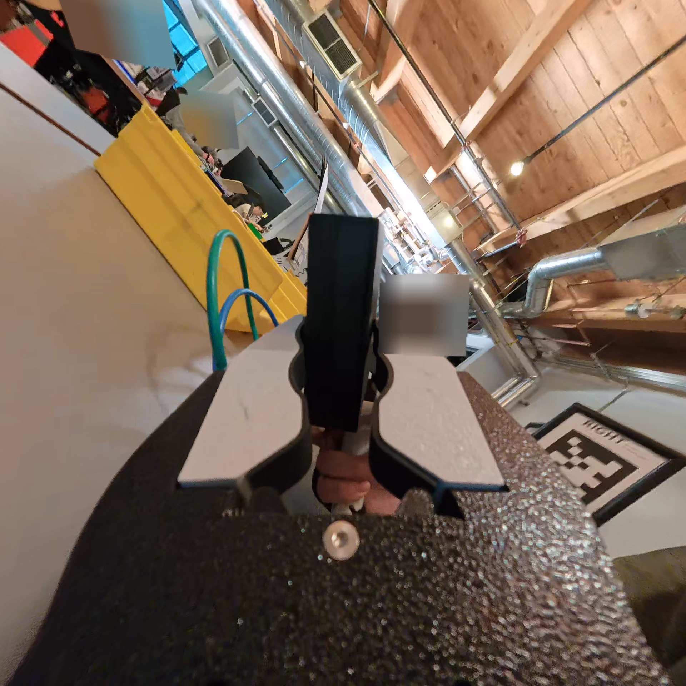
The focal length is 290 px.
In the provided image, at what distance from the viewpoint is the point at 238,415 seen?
77 mm

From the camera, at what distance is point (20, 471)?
0.318 ft

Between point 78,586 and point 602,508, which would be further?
point 602,508

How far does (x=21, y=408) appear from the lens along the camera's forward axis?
11.0cm

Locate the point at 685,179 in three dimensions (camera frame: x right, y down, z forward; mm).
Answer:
(2110, -1004, 1771)

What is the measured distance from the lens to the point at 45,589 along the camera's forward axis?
8.3 cm

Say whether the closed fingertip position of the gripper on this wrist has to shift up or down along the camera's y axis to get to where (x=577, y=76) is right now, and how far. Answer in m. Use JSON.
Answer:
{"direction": "up", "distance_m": 2.025}

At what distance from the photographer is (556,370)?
3915 millimetres

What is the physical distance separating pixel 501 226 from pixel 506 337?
154.5 cm

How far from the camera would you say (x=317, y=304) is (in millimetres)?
106

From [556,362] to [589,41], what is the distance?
3.304 metres

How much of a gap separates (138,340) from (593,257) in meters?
2.917

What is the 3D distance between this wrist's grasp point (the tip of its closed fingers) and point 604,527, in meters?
3.272

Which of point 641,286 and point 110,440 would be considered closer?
point 110,440

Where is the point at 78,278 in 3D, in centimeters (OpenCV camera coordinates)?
(-17.6, -4.3, 19.2)

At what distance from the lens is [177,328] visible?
26.4 cm

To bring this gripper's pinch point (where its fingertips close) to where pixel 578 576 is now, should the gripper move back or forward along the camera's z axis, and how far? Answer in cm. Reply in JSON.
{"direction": "back", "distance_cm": 9.5}

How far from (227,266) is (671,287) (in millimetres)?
3802

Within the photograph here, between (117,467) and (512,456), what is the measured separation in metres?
0.154

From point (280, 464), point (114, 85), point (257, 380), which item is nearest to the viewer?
point (280, 464)

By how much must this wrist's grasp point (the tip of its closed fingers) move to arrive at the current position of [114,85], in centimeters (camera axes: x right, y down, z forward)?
(-151.3, -169.5, 176.4)

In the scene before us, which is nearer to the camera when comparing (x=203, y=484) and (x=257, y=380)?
(x=203, y=484)

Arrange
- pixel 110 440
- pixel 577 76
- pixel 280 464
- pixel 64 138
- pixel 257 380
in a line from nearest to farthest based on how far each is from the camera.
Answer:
1. pixel 280 464
2. pixel 257 380
3. pixel 110 440
4. pixel 64 138
5. pixel 577 76

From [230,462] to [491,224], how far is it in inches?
188.53

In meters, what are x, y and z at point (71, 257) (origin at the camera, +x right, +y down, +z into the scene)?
(-0.190, -0.060, 0.201)

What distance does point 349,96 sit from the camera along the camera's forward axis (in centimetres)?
338.7

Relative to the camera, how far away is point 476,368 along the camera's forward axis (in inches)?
164.71
